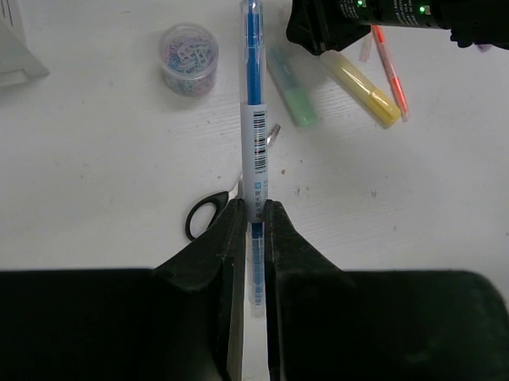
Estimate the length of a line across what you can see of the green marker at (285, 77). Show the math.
Actual span ≈ 10.5 cm
Opposite edges: (271, 47), (309, 126)
Span in the image = √((309 − 271)² + (126 − 47)²) = 88 px
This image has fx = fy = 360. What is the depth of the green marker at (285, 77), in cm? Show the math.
Depth = focal length × actual span ÷ span in the image = 360 × 10.5 ÷ 88 = 43.0 cm
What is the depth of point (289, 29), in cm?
40.3
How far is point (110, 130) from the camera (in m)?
0.370
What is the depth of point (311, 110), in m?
0.405
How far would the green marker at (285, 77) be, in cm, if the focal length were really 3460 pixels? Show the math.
Depth = focal length × actual span ÷ span in the image = 3460 × 10.5 ÷ 88 = 412.8 cm
